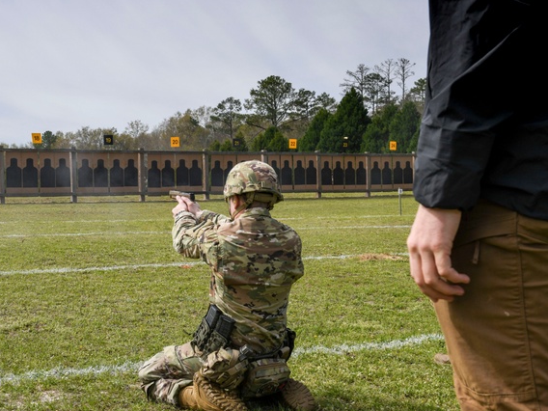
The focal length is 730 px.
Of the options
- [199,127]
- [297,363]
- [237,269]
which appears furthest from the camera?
[199,127]

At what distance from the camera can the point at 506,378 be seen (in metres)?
1.51

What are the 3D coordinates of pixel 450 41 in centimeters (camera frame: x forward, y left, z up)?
(155, -36, 34)

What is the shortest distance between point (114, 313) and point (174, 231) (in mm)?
2240

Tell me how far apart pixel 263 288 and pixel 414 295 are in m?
3.61

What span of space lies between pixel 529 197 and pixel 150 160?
94.6 feet

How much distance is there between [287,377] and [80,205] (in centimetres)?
2099

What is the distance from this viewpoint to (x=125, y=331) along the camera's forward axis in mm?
5122

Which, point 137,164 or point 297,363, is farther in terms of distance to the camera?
point 137,164

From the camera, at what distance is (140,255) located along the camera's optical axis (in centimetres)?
960

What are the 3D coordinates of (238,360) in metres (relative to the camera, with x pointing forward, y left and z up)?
(3.39, 0.16, -0.72)

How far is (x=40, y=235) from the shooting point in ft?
39.9

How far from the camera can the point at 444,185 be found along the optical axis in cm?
148

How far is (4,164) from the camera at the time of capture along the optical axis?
26020 mm

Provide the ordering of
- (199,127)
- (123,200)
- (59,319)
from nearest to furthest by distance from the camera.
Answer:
(59,319) → (123,200) → (199,127)

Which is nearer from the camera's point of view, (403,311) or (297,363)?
(297,363)

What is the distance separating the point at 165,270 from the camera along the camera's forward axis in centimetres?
819

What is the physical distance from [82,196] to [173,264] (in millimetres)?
21309

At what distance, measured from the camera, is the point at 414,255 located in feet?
5.10

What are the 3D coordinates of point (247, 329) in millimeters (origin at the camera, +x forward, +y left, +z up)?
(3456, 126, -584)

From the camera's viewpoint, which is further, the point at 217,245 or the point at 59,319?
the point at 59,319

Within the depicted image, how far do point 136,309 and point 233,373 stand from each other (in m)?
2.71

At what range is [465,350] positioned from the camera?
1.55 m
